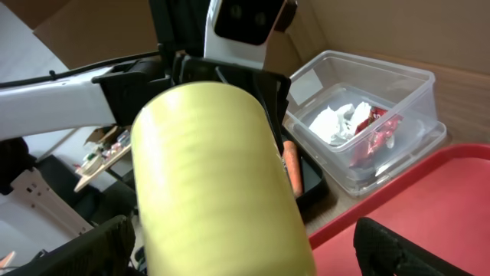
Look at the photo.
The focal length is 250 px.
Q: Does the carrot appear on the left or right relative to the tool tip?
A: Right
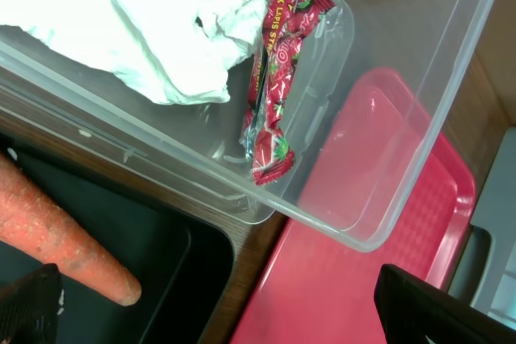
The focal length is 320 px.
Q: Does the red tray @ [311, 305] appear on the left or right relative to the tool tip?
A: Right
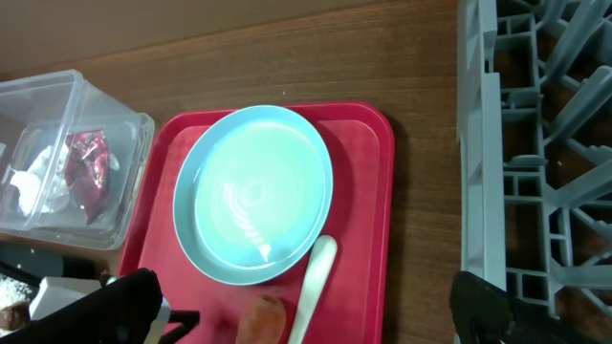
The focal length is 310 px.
Q: Does the red wrapper appear on the left or right relative to the tool tip?
A: Left
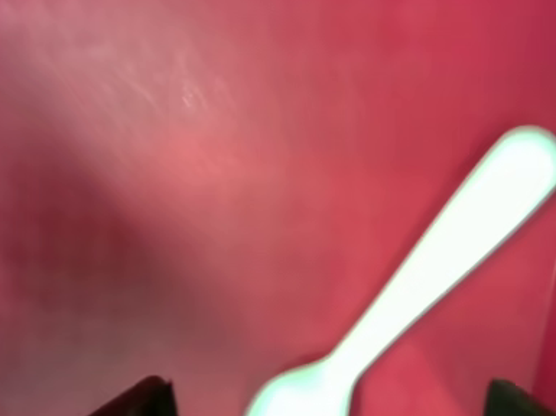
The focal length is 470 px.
Q: Does the red tray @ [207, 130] appear on the left or right relative to the tool tip?
A: Left
